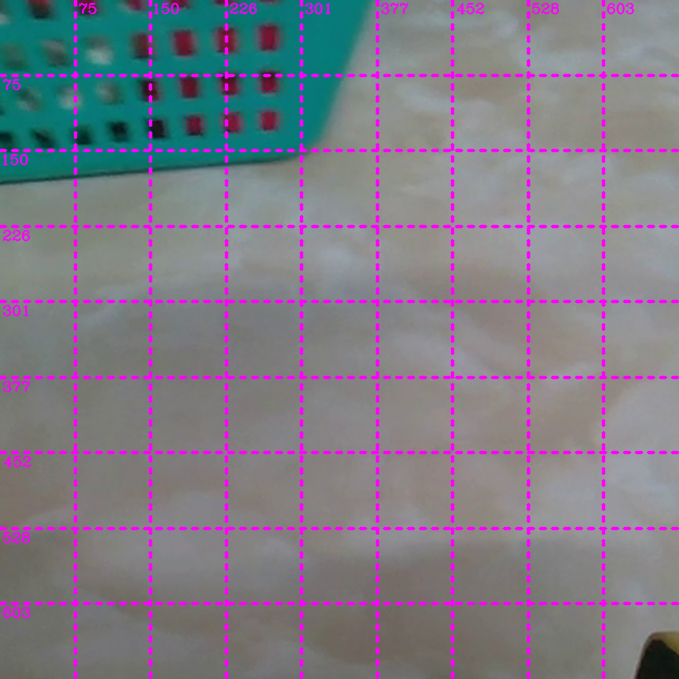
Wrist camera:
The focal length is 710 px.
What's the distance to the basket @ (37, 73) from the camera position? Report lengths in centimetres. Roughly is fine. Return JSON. {"answer_cm": 18}
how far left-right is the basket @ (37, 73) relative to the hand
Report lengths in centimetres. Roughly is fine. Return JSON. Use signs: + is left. {"left_cm": 6}
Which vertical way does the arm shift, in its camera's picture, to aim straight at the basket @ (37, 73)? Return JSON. {"answer": "up"}
